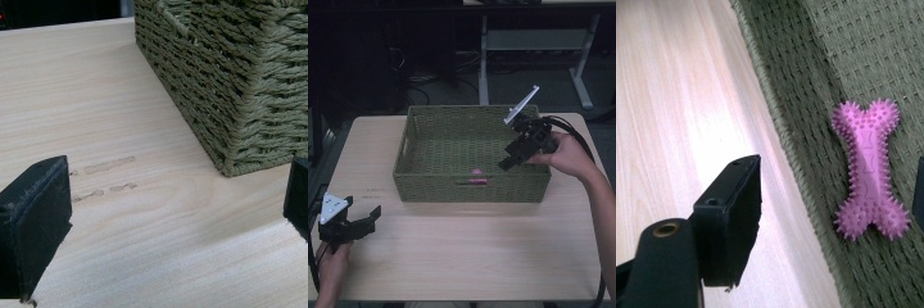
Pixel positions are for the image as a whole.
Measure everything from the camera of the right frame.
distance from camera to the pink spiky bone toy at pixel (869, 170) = 0.216 m
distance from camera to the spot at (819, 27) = 0.295 m
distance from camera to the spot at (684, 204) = 0.292 m
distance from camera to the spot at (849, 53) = 0.277 m
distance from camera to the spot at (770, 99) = 0.157 m
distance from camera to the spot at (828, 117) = 0.266 m
